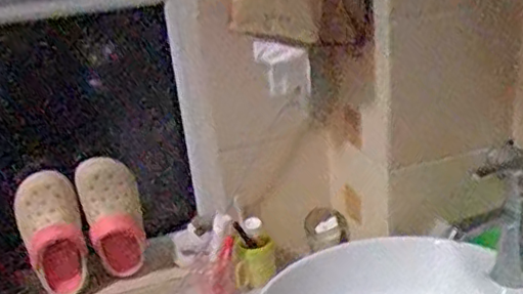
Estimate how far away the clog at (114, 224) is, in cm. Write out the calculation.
Endpoints: (98, 156), (131, 276)
Actual size: about 25.1 cm
Size in the image = sqrt((131 - 98)^2 + (276 - 156)^2) = 124 px
Focal length: about 640 px
Depth = focal length * actual size / size in the image = 640 * 25.1 / 124 = 129.5 cm
